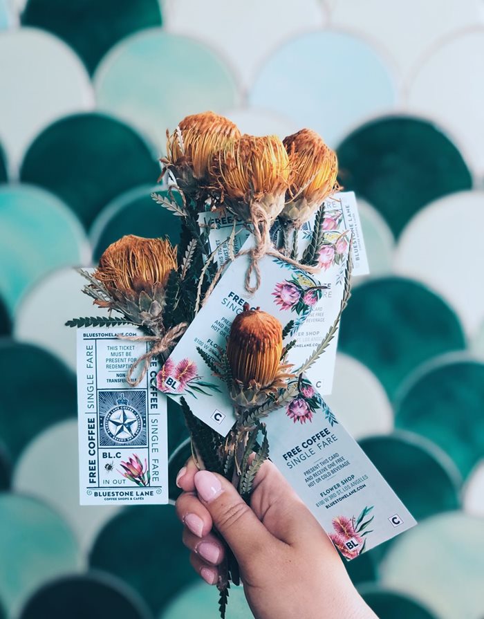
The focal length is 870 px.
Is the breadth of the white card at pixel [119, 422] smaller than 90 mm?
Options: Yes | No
Yes
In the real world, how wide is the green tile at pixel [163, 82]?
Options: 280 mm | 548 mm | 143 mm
143 mm
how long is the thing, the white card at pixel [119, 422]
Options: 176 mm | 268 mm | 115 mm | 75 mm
115 mm
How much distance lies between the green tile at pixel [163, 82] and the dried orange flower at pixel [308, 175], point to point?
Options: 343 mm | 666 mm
343 mm
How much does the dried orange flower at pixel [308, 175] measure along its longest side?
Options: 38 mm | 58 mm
58 mm
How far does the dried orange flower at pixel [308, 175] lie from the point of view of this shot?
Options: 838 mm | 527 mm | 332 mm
527 mm
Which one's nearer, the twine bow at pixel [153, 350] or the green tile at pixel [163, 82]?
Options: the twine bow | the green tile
the twine bow
